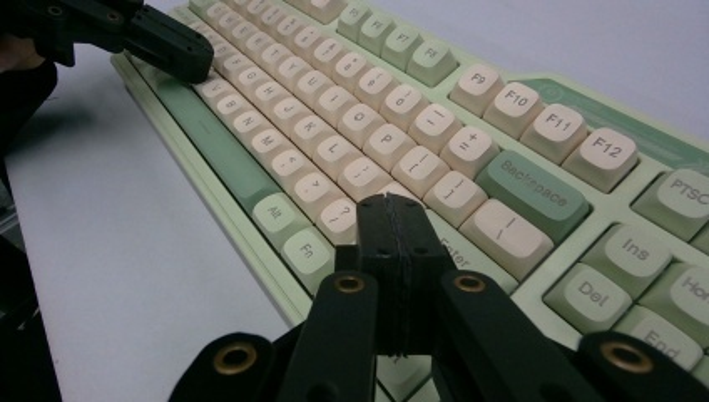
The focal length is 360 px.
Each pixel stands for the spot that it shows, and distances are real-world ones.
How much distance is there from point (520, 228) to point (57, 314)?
0.212 meters

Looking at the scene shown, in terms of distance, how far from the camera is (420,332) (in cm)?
7.6

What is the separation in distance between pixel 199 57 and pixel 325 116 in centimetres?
7.9

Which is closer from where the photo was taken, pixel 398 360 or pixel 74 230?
pixel 398 360

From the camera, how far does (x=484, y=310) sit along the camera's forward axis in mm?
61

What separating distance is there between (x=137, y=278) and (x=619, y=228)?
203 mm

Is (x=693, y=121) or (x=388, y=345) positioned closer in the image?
(x=388, y=345)

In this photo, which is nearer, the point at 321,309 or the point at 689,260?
the point at 321,309

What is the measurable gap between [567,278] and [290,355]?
9.5 centimetres

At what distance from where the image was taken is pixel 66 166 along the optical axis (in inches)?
9.19

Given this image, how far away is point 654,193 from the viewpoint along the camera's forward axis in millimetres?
118

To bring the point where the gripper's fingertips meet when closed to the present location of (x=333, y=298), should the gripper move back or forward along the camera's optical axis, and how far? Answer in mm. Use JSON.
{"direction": "back", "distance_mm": 47}

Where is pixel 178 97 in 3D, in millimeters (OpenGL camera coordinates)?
(-100, 58, -205)

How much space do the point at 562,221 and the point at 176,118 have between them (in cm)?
19.3

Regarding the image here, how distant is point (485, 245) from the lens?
4.96 inches

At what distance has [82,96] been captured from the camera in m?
0.274

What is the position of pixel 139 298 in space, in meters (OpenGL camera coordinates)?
(-0.102, -0.047, -0.172)

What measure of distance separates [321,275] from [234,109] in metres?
0.105

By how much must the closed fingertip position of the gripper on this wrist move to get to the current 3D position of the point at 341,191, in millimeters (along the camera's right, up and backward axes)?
(-14, 10, -38)

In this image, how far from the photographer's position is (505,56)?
21.4 centimetres

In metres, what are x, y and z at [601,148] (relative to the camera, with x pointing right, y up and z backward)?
(0.087, 0.018, -0.127)

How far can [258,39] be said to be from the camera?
0.707 feet

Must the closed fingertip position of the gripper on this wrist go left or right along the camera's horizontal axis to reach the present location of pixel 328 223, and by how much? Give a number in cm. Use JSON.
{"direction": "left", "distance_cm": 1.9}

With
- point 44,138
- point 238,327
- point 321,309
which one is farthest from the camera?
point 44,138

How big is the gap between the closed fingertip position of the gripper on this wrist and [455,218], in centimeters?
3.6

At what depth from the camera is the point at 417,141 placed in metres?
0.156

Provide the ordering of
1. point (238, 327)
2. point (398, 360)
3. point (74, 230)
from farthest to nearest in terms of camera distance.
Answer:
point (74, 230) → point (238, 327) → point (398, 360)
